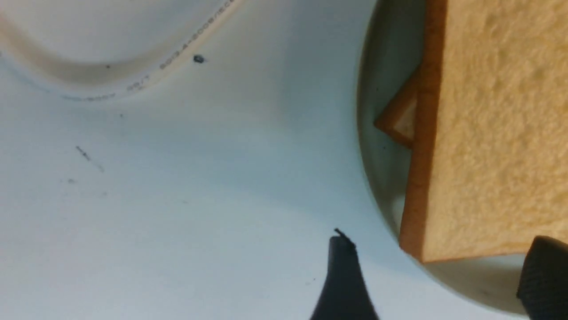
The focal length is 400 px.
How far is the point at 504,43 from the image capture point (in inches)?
5.29

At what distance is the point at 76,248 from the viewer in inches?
6.82

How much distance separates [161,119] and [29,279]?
0.299ft

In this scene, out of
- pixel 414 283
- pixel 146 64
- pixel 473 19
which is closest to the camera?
pixel 473 19

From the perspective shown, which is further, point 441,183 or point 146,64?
point 146,64

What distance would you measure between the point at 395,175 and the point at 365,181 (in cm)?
1.5

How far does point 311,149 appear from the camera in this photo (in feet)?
0.566

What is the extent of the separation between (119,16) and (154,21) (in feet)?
0.044

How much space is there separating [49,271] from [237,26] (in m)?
0.132

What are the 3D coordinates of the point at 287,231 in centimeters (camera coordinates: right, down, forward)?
(0.0, 2.9, 17.8)

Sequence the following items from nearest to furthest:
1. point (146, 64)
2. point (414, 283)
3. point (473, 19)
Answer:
point (473, 19) → point (146, 64) → point (414, 283)

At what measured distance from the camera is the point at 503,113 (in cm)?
13.8

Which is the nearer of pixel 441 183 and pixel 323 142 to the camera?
pixel 441 183

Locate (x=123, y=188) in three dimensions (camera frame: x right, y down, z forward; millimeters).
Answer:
(-69, 10, 171)

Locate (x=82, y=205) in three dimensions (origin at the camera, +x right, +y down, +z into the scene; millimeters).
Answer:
(-86, 17, 171)

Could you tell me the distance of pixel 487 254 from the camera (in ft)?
0.475

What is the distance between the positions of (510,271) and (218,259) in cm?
11.4

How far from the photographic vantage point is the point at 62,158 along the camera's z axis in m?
0.167

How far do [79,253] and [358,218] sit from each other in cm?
12.2

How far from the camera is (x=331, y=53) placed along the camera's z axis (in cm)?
16.7

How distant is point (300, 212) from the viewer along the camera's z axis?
17.7cm

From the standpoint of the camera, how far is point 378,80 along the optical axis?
163mm

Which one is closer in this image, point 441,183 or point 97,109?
point 441,183
